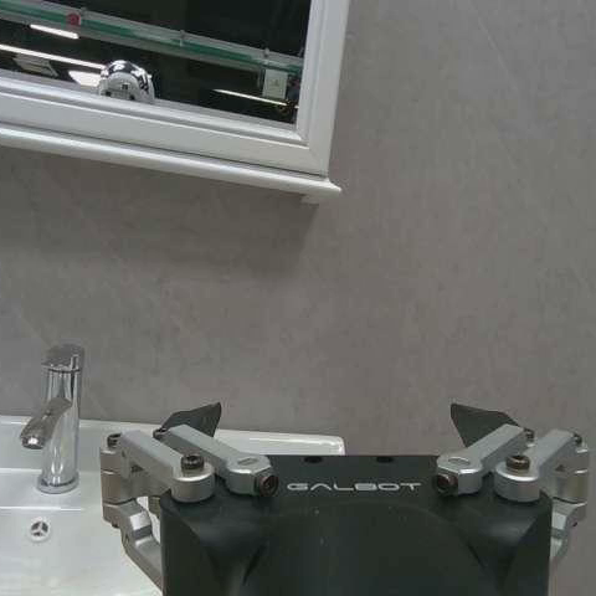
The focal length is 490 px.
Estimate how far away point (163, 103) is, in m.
0.629
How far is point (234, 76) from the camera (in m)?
0.643
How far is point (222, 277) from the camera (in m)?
0.739
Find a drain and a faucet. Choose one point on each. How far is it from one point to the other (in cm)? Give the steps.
Drain: at (39, 533), depth ≈ 59.5 cm
Faucet: at (50, 431), depth ≈ 55.3 cm
Difference across the image ≈ 14.3 cm
Depth difference = 59.5 − 55.3 = 4.2 cm
Distance = √(difference across the image² + depth difference²) = √(14.3² + 4.2²) = 14.9 cm
